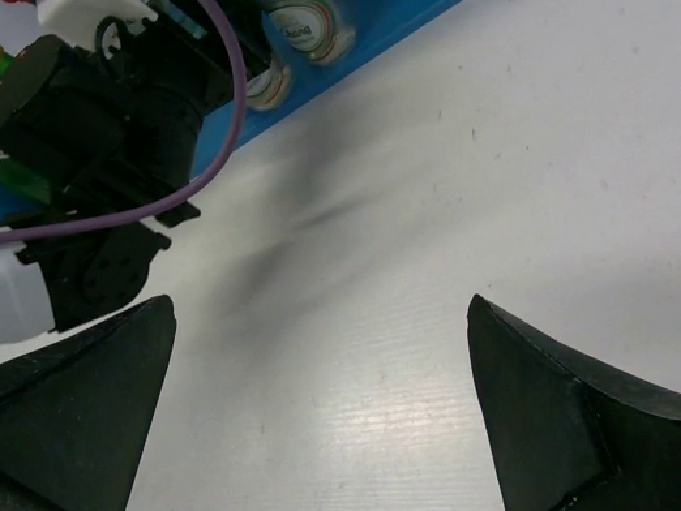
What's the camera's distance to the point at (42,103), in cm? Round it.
26 cm
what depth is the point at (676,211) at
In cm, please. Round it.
30 cm
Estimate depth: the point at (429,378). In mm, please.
332 mm
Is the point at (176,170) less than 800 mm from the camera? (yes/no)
Yes
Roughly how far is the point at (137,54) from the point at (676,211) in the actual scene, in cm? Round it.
36 cm
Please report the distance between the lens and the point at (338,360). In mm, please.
367 mm
